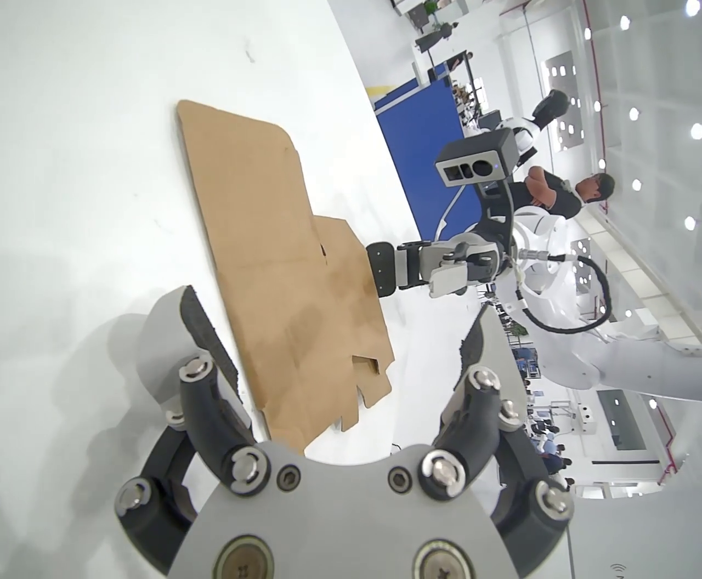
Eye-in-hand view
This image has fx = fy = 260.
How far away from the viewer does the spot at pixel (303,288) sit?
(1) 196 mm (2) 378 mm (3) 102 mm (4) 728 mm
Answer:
(1) 196 mm
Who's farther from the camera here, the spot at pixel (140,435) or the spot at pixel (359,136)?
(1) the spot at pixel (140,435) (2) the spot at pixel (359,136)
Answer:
(2) the spot at pixel (359,136)
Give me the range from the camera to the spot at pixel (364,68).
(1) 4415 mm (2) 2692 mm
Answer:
(2) 2692 mm
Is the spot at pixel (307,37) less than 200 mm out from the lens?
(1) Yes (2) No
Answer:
(2) No
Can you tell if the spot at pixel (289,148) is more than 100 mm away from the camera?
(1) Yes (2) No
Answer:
(1) Yes
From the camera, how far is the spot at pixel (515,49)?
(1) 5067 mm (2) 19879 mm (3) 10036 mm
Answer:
(1) 5067 mm
